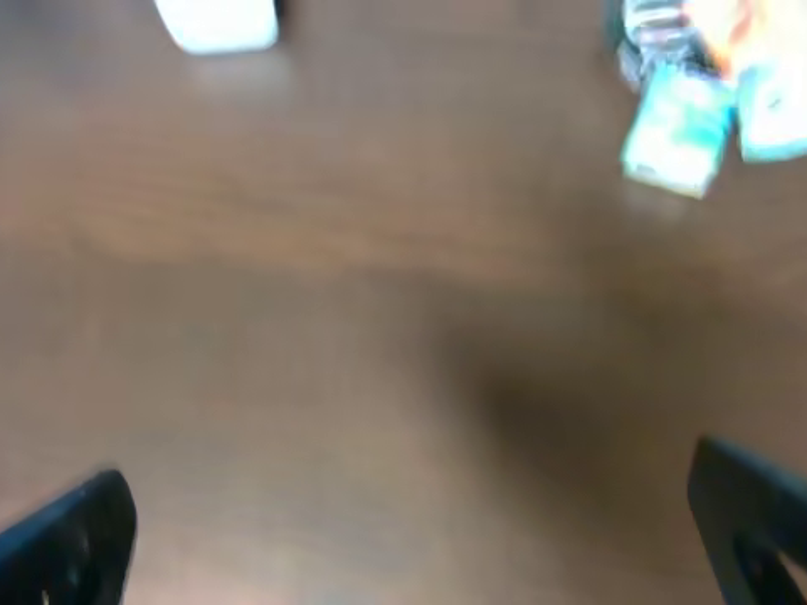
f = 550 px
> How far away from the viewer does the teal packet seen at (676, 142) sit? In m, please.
It's roughly 0.332 metres from the lens.
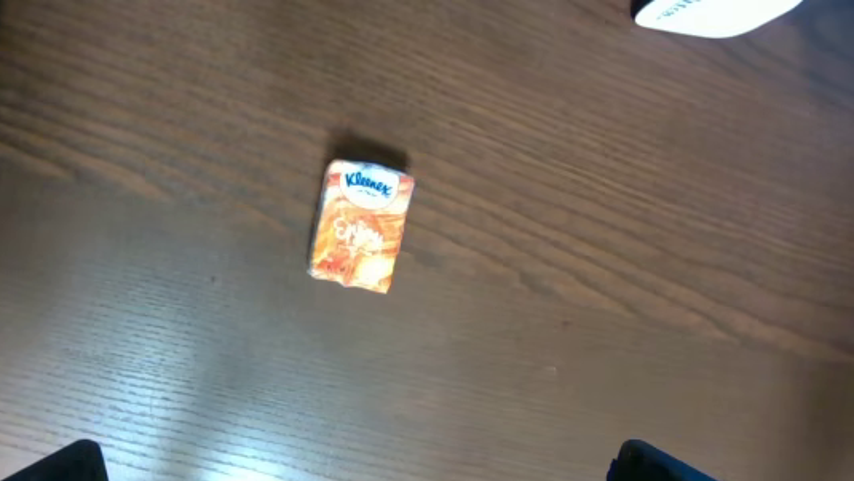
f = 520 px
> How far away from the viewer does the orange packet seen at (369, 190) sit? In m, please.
It's roughly 0.311 metres from the lens.
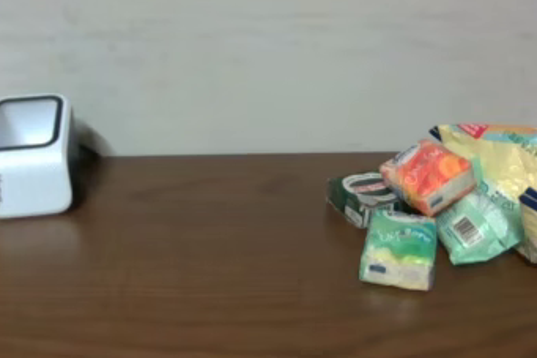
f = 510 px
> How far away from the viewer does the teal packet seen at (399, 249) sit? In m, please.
It's roughly 0.383 metres from the lens.
